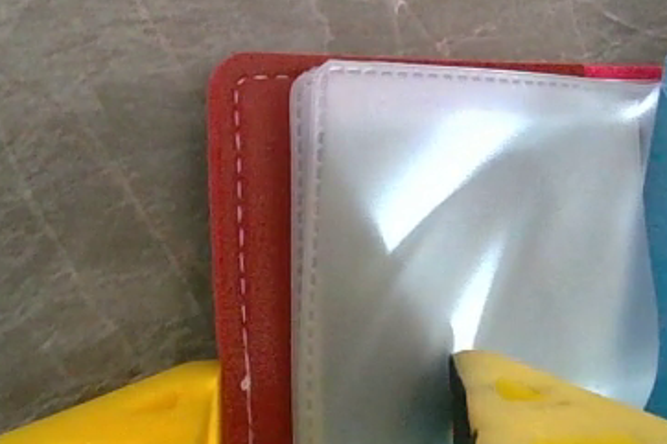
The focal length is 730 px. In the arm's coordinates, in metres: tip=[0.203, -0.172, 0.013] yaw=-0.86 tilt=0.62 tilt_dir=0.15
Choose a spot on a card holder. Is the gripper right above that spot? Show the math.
Card holder: pixel (253, 293)
Spot straight below the gripper: (348, 395)
Gap right in the image: about -0.012 m
Gap up in the image: about 0.015 m
Image right, in the arm's axes = (cos(yaw), sin(yaw)) = (cos(-0.86), sin(-0.86)) = (0.652, -0.758)
Image up, in the arm's axes = (-sin(yaw), cos(yaw)) = (0.758, 0.652)
Move = gap right * image right + gap up * image up = -0.012 * (0.652, -0.758) + 0.015 * (0.758, 0.652) = (0.004, 0.019) m
Target = tip + move = (0.203, -0.172) + (0.004, 0.019) = (0.207, -0.153) m
Length of the move = sqrt(0.004^2 + 0.019^2) = 0.019 m
Lined up (within 0.02 m)? 0.019 < 0.02, so yes
